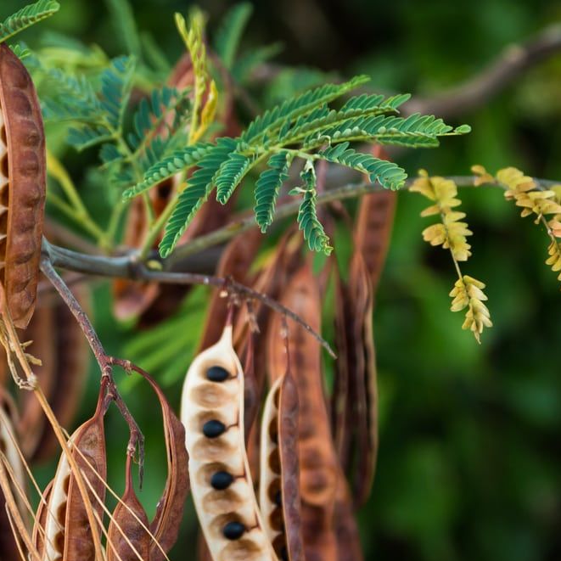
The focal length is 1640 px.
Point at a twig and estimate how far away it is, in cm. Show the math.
Location: (98, 356)
Edge pixels: (49, 244), (141, 477)
Span in pixels = √((141 − 49)² + (477 − 244)²) = 251 px
Real span ≈ 7.8 cm
Distance from the camera = focal length × real span ÷ span in pixels = 1640 × 7.8 ÷ 251 = 51.0 cm
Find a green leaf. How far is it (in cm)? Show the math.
Location: (194, 193)
Edge pixels: (161, 257), (227, 137)
Span in pixels = √((227 − 161)² + (257 − 137)²) = 137 px
Real span ≈ 4.5 cm
Distance from the camera = focal length × real span ÷ span in pixels = 1640 × 4.5 ÷ 137 = 53.9 cm
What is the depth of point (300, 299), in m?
0.619
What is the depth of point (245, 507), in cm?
55.4
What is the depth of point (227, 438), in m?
0.556
